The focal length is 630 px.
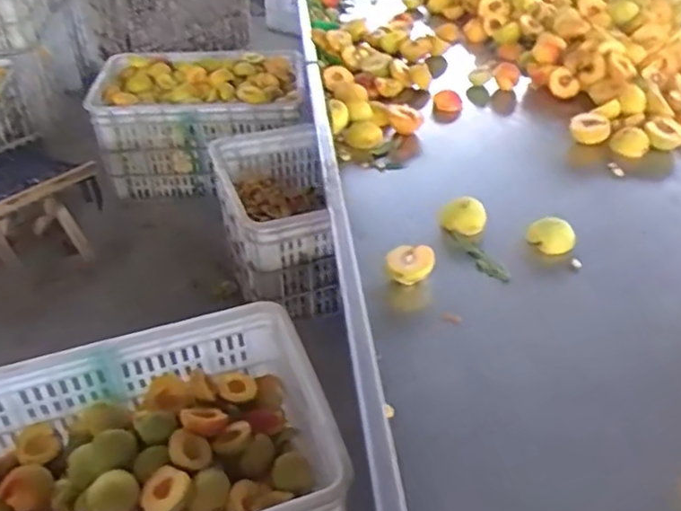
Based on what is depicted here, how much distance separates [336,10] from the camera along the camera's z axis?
1.727 metres

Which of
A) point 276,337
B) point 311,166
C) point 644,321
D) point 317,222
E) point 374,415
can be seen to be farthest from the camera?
point 311,166

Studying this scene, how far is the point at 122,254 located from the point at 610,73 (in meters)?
1.122

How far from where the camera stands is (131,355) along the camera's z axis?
93.6 cm

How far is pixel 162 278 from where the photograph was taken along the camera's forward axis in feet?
4.852

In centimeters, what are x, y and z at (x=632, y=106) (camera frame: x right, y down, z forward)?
(52.9, -27.0, 115.2)

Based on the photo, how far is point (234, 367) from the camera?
3.335ft

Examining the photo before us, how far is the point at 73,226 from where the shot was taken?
1452 millimetres

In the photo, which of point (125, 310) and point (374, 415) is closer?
point (374, 415)

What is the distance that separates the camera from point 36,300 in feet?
4.760

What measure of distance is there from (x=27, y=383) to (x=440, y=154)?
744 millimetres

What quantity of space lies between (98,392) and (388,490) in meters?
0.557

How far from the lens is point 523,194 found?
1.025m

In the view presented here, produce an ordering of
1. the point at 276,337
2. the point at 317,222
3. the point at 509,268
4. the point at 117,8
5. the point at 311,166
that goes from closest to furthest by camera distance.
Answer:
the point at 509,268
the point at 276,337
the point at 317,222
the point at 311,166
the point at 117,8

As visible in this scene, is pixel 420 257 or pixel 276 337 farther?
pixel 276 337

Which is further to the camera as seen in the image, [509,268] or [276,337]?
[276,337]

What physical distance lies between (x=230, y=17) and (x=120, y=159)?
1.026 metres

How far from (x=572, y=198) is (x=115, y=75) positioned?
1268 mm

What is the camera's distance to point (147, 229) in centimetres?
149.1

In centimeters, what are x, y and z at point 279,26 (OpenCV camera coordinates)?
(-24.2, -90.7, 251.6)

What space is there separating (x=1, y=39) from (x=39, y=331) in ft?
2.755

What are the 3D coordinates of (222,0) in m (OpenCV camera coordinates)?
(-0.429, -0.930, 2.314)

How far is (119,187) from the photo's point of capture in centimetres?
165.6
